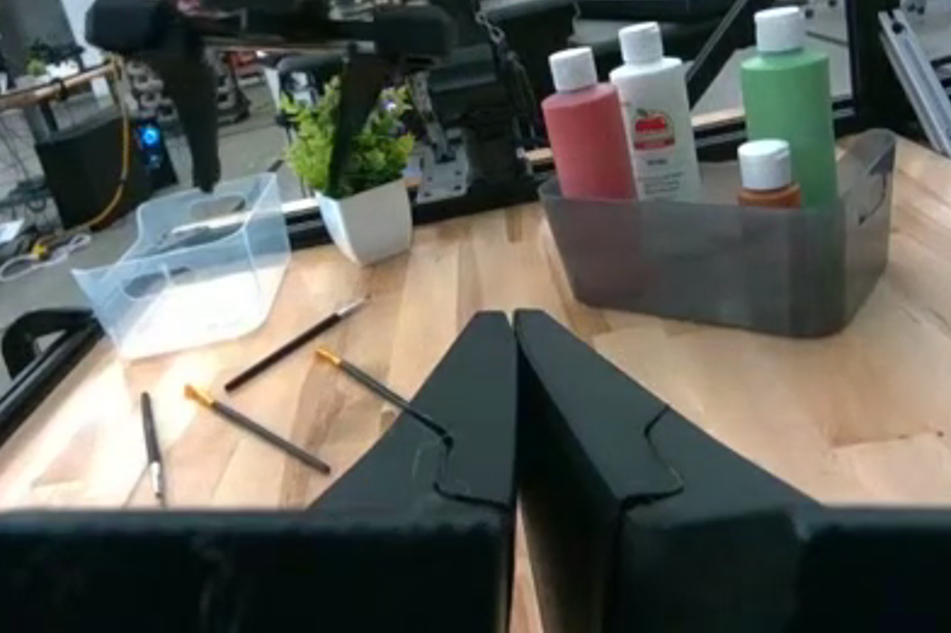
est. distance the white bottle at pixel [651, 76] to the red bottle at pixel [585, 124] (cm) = 6.6
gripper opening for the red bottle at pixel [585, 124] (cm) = 4.7
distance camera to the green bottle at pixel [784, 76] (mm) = 459
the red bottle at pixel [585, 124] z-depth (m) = 0.502
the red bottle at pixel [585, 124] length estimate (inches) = 3.8
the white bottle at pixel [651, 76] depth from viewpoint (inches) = 20.8
